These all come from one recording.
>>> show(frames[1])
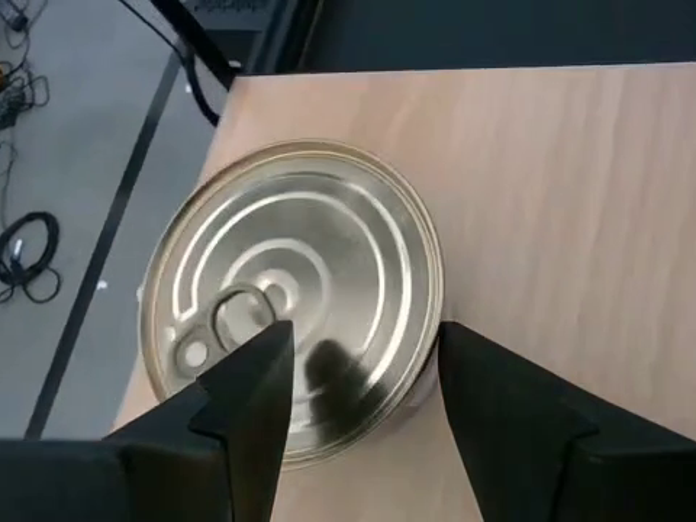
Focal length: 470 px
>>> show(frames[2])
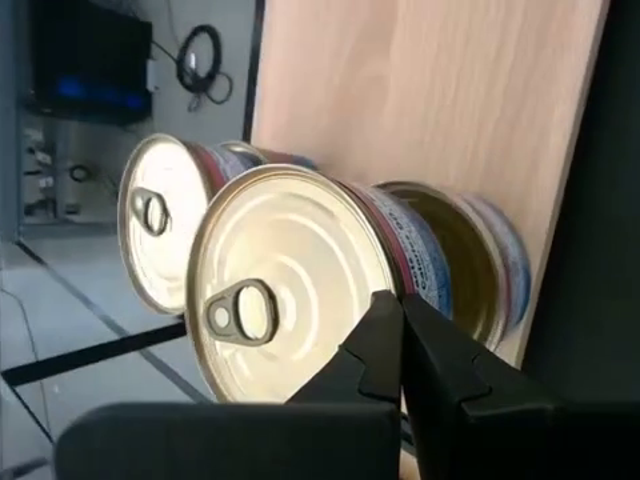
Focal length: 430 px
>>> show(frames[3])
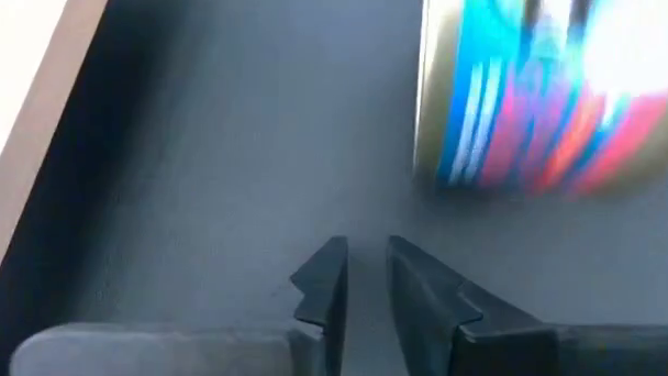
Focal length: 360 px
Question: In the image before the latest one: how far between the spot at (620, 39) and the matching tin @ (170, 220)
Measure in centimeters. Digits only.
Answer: 22.8

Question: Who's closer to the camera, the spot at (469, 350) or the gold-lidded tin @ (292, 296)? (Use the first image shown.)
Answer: spot at (469, 350)

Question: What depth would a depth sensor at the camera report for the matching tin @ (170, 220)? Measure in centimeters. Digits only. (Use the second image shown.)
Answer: 21.6

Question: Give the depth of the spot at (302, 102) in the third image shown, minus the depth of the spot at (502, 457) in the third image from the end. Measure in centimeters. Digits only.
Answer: 6.0

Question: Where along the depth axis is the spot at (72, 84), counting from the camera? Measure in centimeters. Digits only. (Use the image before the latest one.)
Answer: 195.0

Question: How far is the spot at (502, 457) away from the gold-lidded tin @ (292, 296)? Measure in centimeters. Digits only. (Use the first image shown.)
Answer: 5.9

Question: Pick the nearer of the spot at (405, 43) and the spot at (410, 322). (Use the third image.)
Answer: spot at (410, 322)

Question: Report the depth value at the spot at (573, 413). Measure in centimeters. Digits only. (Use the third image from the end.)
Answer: 6.5

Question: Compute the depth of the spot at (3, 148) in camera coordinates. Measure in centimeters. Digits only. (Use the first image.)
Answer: 186.7

